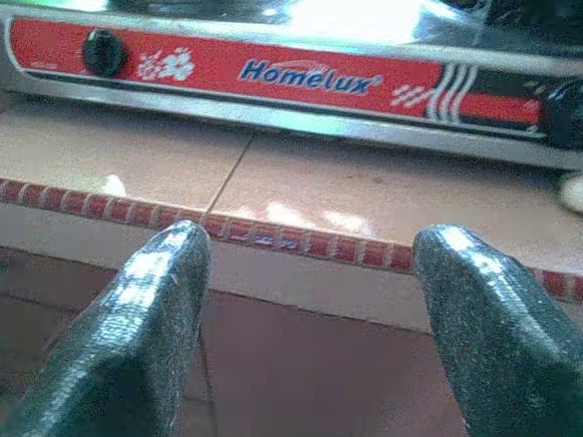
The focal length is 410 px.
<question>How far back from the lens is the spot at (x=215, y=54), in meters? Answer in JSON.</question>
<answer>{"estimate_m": 0.333}</answer>
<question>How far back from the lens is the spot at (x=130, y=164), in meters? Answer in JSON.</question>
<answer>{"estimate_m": 0.343}</answer>
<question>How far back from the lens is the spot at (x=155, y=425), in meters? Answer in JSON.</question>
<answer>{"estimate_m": 0.065}</answer>
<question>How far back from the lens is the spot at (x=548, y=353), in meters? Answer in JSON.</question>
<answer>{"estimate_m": 0.059}</answer>
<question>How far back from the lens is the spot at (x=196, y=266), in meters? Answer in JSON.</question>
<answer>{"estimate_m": 0.088}</answer>
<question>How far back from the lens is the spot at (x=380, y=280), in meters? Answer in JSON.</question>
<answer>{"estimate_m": 0.271}</answer>
